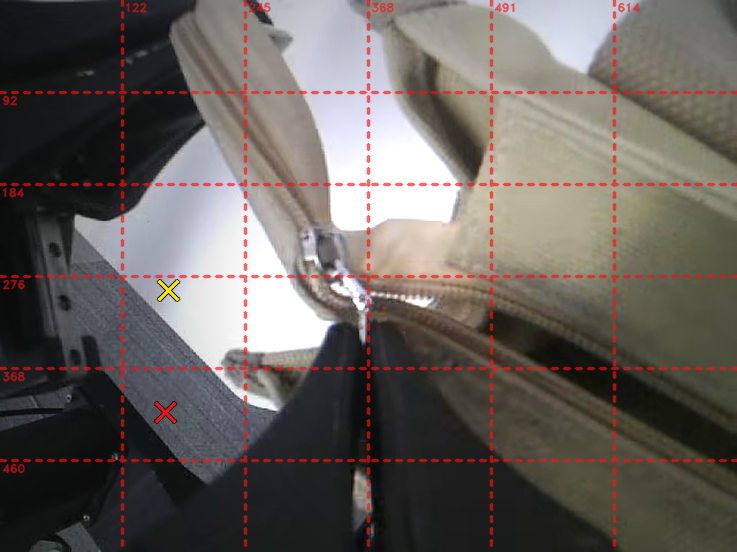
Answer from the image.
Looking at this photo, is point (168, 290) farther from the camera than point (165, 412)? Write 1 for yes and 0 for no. 0
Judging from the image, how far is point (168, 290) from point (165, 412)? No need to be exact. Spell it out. forty-eight inches
